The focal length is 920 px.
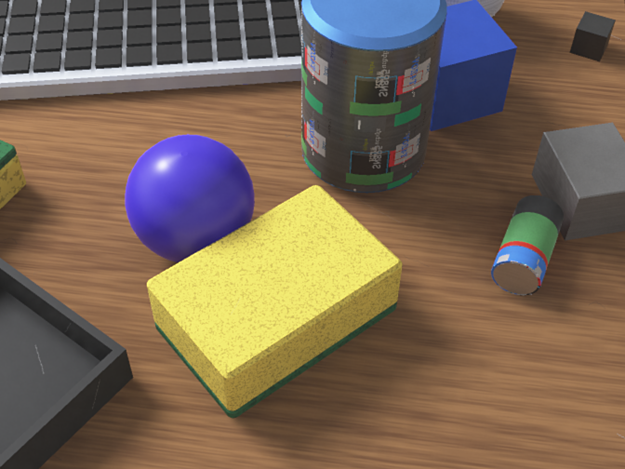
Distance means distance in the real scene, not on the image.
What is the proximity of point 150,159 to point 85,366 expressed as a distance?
106 mm

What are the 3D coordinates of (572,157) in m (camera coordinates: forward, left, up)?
(0.499, -0.141, 0.042)

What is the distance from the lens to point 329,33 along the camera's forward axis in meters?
0.450

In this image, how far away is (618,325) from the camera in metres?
0.471

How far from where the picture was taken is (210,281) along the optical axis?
438mm

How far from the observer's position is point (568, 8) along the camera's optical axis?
0.643 meters

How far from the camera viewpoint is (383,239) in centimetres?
50.6

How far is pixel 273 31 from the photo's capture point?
601mm

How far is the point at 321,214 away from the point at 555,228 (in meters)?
0.126

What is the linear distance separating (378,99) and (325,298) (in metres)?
0.109

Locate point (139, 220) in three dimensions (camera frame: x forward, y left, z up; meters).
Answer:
(0.457, 0.086, 0.007)

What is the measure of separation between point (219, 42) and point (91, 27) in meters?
0.085

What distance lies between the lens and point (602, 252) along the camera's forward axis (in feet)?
1.647

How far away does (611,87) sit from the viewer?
590mm

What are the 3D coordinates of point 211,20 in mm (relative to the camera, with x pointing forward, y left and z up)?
(607, 67, 141)

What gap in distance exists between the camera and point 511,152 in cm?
55.1

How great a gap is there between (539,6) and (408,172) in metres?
0.204
